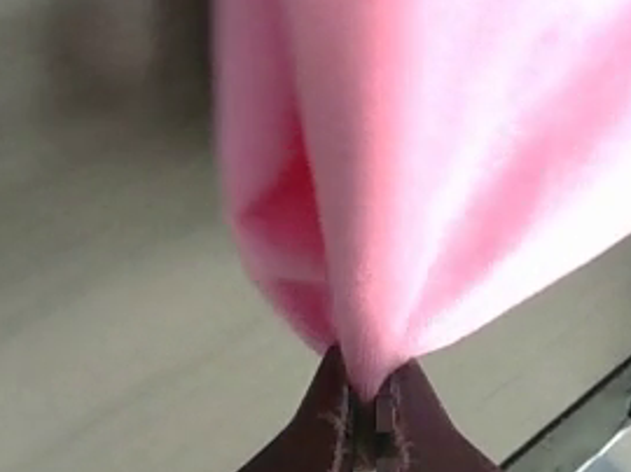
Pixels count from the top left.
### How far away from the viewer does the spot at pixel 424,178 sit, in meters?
Somewhere near 0.151 m.

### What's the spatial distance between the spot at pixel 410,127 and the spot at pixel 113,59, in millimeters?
Close to 46 mm.

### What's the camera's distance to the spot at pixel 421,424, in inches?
Around 4.2 in.

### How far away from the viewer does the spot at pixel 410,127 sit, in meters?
Somewhere near 0.143 m.

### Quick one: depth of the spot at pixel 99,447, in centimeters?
Its depth is about 18.2 cm.

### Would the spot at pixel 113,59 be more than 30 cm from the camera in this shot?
no

